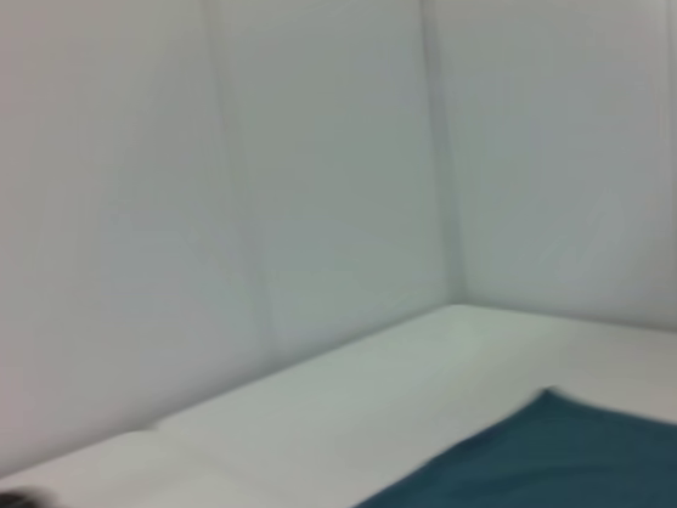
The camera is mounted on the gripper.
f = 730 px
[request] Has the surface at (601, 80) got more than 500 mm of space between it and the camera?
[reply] yes
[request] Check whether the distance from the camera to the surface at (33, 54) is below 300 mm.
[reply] no
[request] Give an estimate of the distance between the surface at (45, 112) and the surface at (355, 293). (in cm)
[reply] 45.7 cm
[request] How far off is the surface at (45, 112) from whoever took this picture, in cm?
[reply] Around 73.1 cm.
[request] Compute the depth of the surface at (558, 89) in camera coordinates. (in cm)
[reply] 94.6 cm, roughly.
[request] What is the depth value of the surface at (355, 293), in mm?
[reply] Around 1006 mm.
